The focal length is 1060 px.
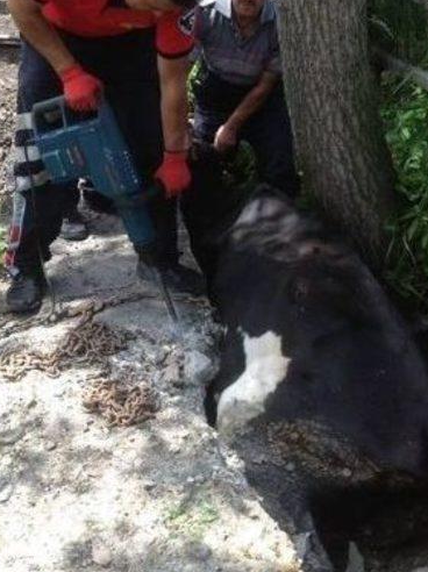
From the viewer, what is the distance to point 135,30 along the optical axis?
13.1 feet

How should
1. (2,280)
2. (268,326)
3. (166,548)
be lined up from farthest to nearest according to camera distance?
1. (2,280)
2. (268,326)
3. (166,548)

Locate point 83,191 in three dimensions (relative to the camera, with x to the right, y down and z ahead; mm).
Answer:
(-613, -444, 4971)

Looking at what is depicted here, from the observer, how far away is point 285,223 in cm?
404

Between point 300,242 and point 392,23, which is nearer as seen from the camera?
point 300,242

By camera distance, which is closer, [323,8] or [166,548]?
[166,548]

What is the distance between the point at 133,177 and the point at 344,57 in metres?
0.92

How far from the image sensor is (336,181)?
13.6 ft

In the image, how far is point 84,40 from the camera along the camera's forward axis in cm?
396

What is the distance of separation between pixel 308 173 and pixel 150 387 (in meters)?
1.10

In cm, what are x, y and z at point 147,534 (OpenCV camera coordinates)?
(-20, 74, 324)

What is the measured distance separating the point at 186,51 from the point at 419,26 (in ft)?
4.59

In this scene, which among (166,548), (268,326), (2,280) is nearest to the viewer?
(166,548)

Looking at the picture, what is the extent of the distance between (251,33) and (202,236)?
3.01 feet

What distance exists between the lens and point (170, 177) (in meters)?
4.05

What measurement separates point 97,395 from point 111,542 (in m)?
0.70

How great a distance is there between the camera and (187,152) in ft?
14.0

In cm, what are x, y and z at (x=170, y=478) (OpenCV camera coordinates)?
(-14, 61, 344)

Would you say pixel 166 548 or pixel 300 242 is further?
pixel 300 242

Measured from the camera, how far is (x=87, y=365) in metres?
3.95

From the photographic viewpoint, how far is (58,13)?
12.4 ft

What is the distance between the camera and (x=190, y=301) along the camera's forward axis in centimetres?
429

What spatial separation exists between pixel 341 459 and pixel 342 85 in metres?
1.45
